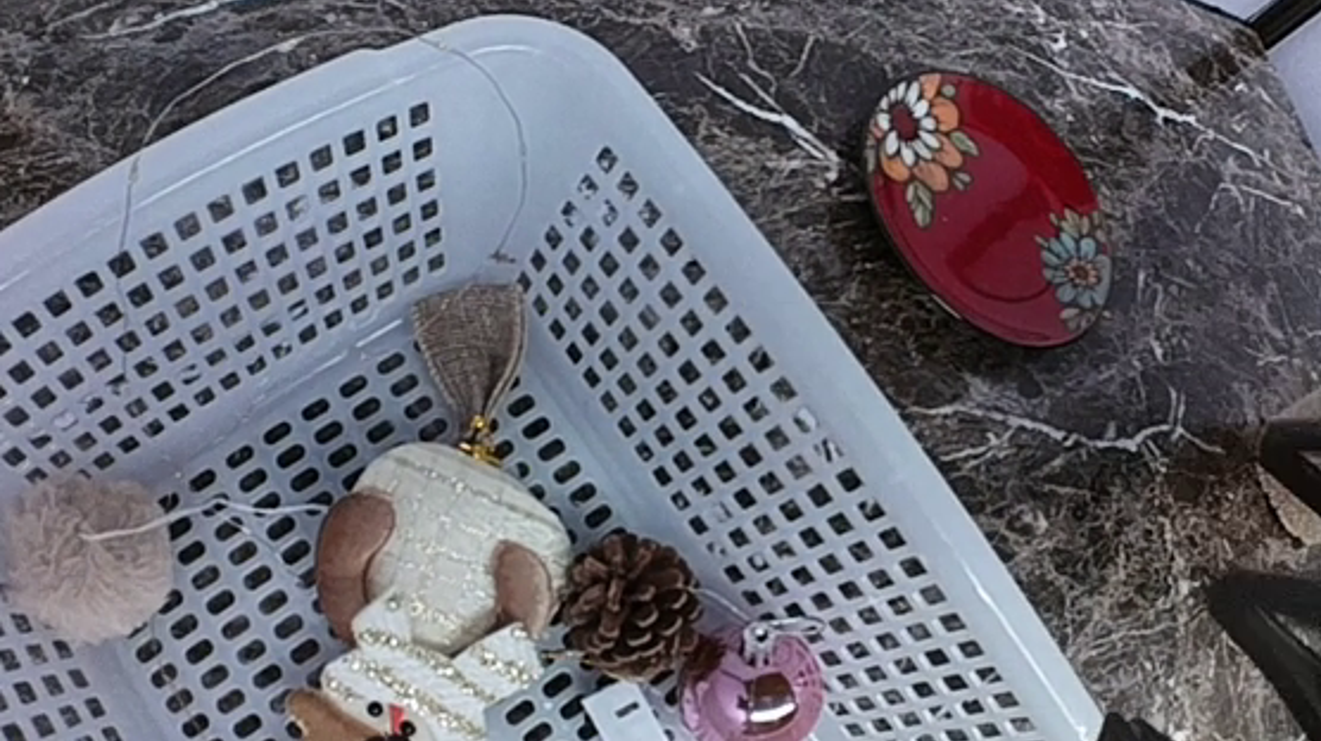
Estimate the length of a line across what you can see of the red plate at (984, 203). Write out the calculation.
Physical size ≈ 15.5 cm
Edges: (889, 93), (1091, 324)
Apparent size = √((1091 - 889)² + (324 - 93)²) = 307 px
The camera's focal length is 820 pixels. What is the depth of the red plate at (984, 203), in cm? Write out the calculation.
Distance = focal length × physical size / apparent size = 820 × 15.5 / 307 = 41.4 cm
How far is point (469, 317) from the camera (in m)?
0.273
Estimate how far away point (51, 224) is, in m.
0.147
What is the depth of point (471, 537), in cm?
23.9
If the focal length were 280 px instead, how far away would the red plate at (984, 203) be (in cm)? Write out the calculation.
Distance = focal length × physical size / apparent size = 280 × 15.5 / 307 = 14.1 cm
